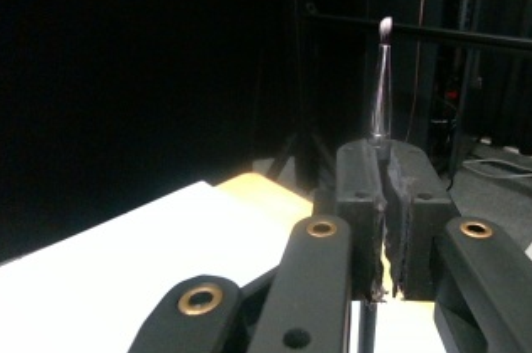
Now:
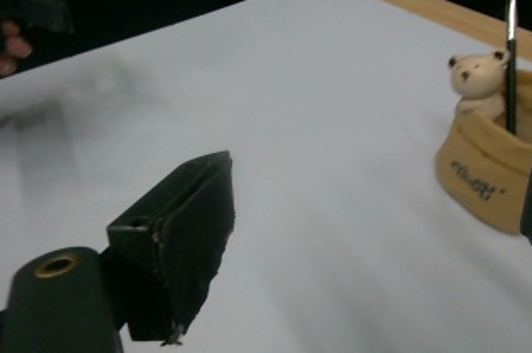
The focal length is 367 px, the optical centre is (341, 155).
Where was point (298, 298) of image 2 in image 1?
out of view
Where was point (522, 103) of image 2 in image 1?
out of view
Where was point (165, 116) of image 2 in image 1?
out of view
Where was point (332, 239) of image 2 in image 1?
out of view
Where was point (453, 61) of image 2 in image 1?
out of view
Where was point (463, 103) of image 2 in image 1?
out of view
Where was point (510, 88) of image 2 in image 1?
out of view
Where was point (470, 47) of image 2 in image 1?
hidden
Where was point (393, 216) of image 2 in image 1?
out of view
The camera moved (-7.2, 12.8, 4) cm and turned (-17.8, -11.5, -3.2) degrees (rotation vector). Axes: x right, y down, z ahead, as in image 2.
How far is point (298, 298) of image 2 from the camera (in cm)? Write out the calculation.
Match in image 1: out of view, so can't triangulate
Estimated depth ≈ 21.5 cm
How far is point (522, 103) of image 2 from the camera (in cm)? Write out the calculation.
Match in image 1: out of view, so can't triangulate
Estimated depth ≈ 24.1 cm
